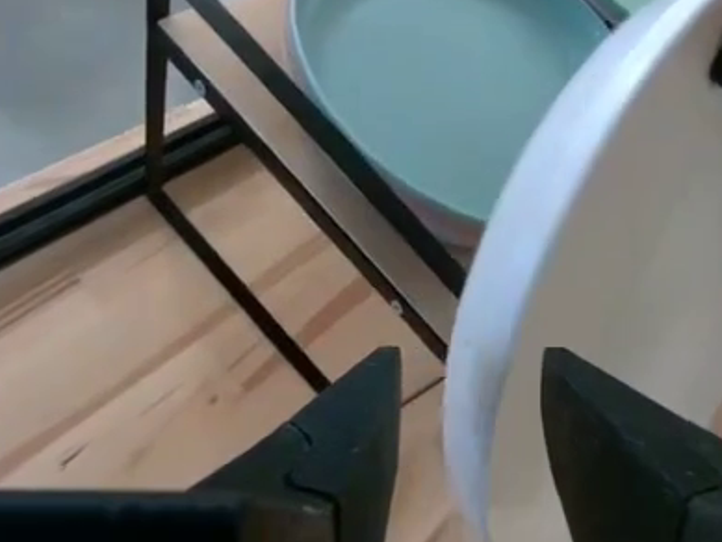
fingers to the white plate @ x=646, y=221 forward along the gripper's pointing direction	0.107 m
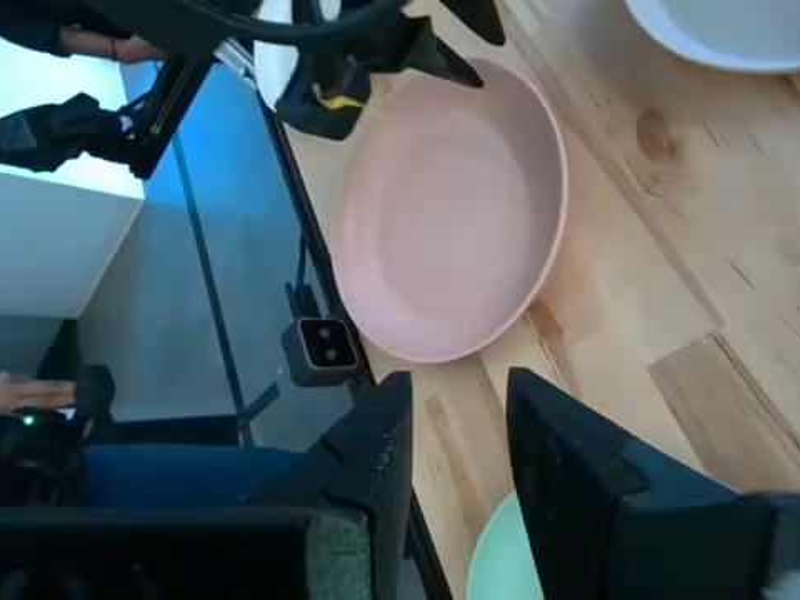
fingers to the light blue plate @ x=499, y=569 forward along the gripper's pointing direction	0.137 m
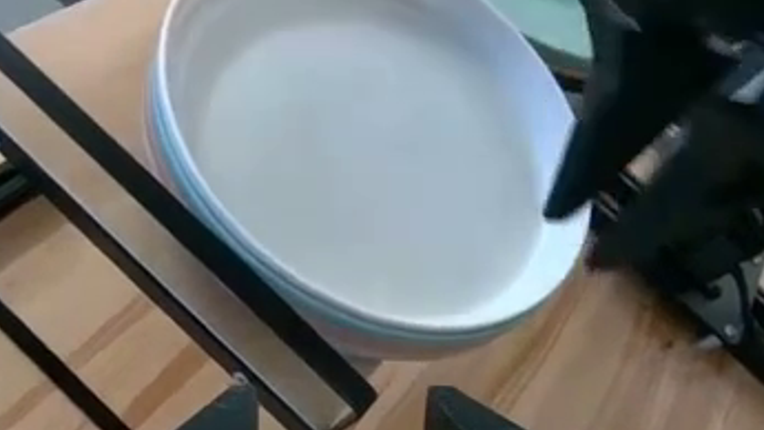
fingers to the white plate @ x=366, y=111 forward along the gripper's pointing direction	0.212 m
